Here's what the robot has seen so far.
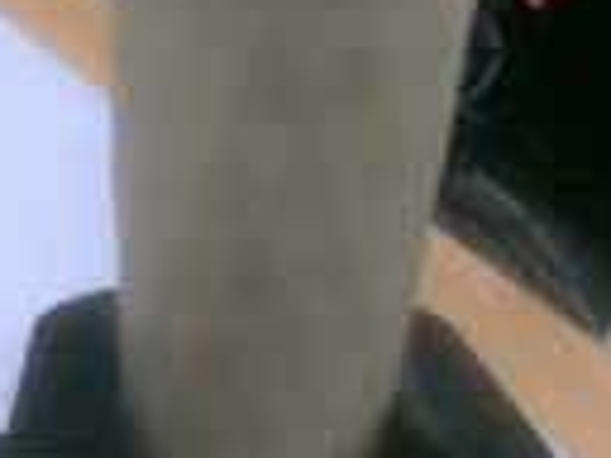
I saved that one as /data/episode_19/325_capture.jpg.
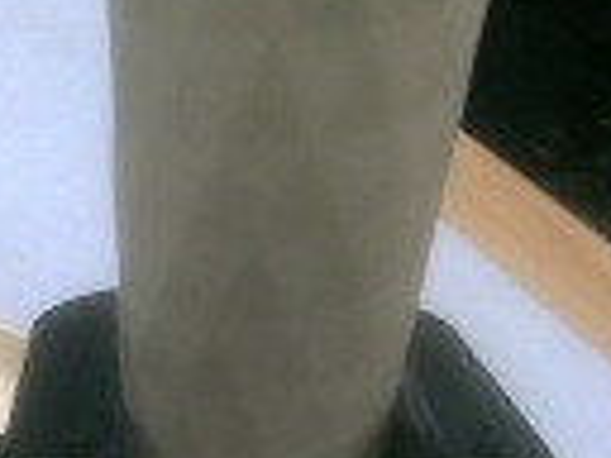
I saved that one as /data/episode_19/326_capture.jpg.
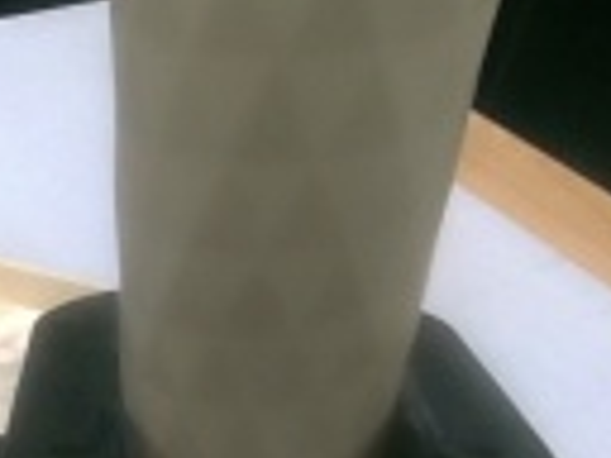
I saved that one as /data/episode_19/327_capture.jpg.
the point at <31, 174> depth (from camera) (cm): 40.5
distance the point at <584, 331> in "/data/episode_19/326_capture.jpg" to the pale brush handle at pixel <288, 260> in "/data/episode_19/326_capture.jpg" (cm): 35.1
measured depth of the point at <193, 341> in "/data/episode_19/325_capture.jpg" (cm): 7.5
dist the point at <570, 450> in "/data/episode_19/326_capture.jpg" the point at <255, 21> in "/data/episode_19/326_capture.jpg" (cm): 27.8
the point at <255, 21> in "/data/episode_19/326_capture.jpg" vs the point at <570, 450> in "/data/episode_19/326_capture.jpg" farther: point at <570, 450> in "/data/episode_19/326_capture.jpg"
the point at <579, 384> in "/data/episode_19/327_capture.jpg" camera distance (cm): 36.6
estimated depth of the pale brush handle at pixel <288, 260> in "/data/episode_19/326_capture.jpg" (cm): 7.1
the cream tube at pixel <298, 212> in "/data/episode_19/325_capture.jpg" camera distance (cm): 7.0
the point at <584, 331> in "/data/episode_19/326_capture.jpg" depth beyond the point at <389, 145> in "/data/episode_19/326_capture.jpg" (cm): 33.5
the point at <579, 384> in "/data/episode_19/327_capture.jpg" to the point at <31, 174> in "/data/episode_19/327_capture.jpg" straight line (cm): 21.8
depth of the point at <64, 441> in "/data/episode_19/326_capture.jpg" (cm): 7.6
